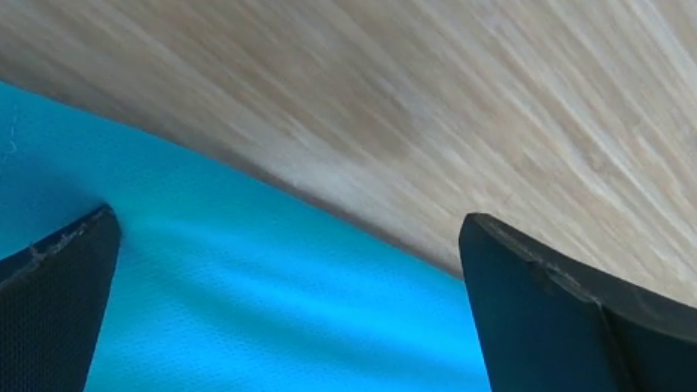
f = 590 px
Q: State the lateral offset of the teal cloth at <273, 386> with respect to the gripper tips. Answer in a sentence.
A: The side-to-side move that centers the gripper on the teal cloth at <273, 386> is 0.3 in left.
